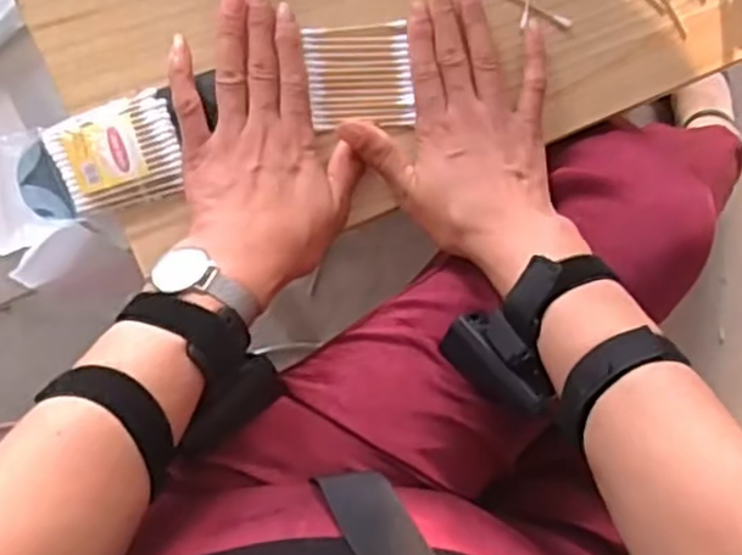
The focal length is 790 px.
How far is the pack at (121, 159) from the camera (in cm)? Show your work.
Edges: (55, 167), (176, 127)
Real size: about 8.0 cm
Size in the image = sqrt((176 - 55)^2 + (167 - 127)^2) = 127 px
Depth = focal length * real size / size in the image = 790 * 8.0 / 127 = 49.8 cm
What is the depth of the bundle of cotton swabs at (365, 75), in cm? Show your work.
Edges: (376, 24), (385, 126)
Real size: about 6.8 cm
Size in the image = sqrt((385 - 376)^2 + (126 - 24)^2) = 102 px
Depth = focal length * real size / size in the image = 790 * 6.8 / 102 = 52.7 cm
